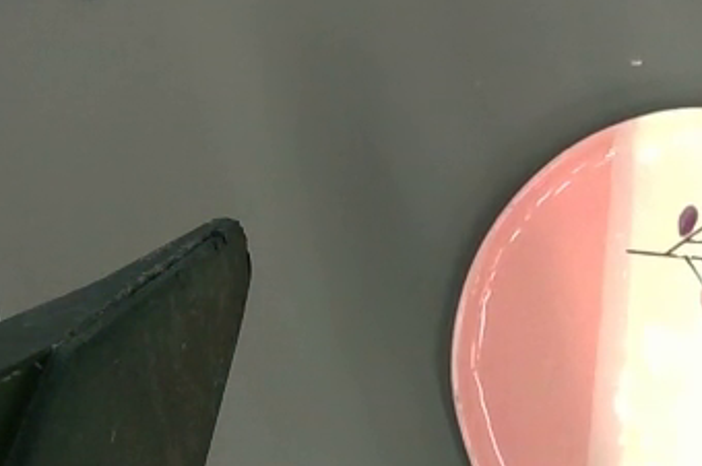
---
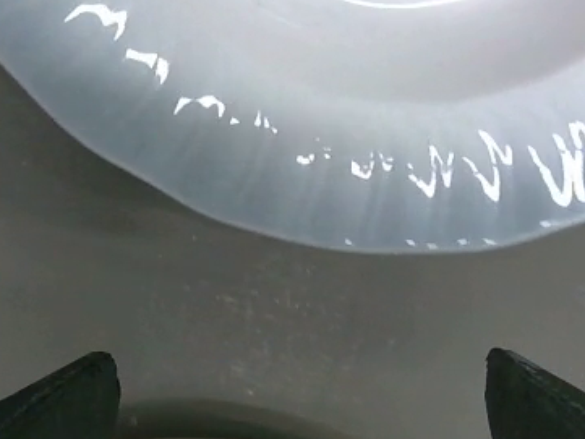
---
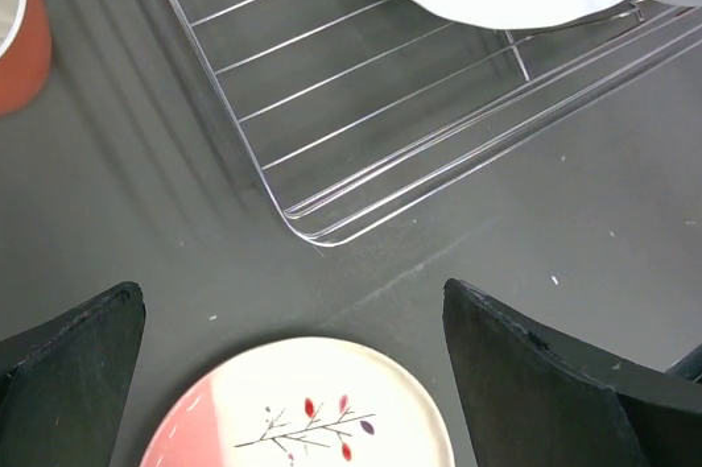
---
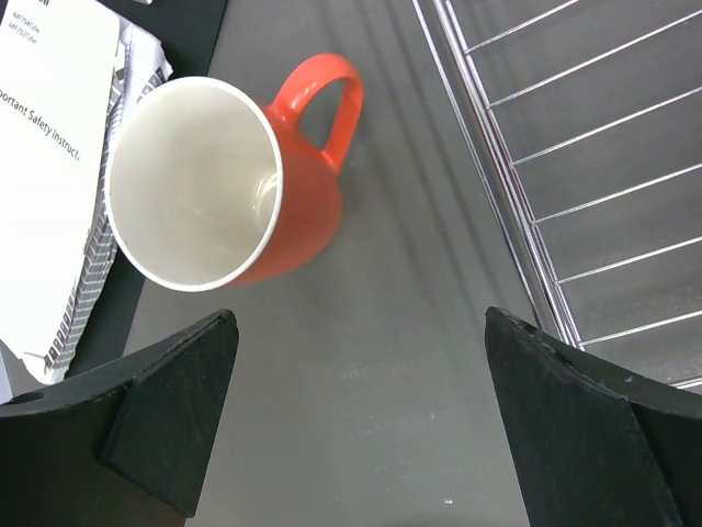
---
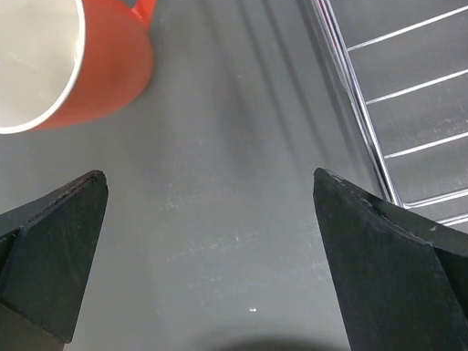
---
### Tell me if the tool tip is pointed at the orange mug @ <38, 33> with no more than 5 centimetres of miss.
no

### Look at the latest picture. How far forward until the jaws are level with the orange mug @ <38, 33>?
about 10.0 centimetres

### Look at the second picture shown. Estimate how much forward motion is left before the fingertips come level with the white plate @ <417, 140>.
about 3.3 centimetres

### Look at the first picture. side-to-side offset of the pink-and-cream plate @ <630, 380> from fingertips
6.2 centimetres right

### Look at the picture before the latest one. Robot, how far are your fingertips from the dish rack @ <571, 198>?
about 13.9 centimetres

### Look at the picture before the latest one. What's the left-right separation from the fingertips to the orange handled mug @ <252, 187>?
6.5 centimetres left

